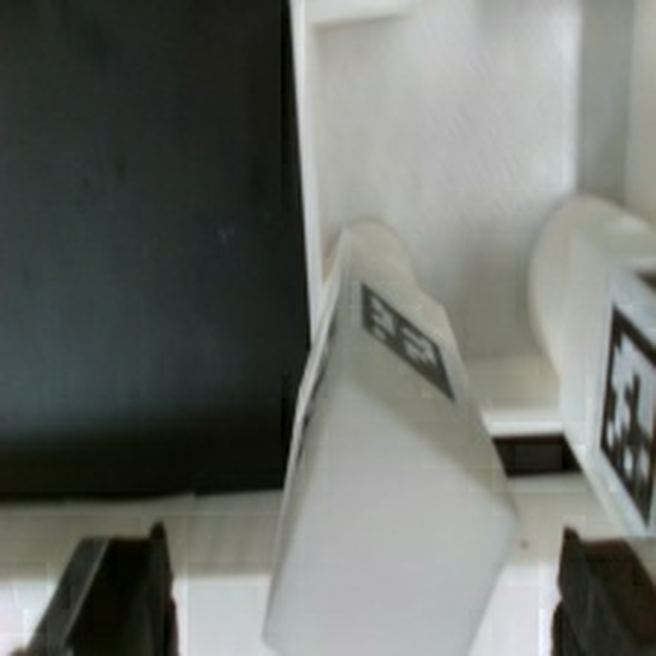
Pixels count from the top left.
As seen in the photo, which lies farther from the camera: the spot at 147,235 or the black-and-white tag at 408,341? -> spot at 147,235
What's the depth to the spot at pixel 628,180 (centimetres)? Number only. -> 14.1
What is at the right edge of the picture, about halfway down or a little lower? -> It's a white object with a square black-and-white marker on its side.
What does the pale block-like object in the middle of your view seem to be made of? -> Smooth white plastic, by its look
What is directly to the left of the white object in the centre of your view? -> A flat black panel or surface
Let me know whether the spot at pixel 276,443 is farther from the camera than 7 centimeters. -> yes
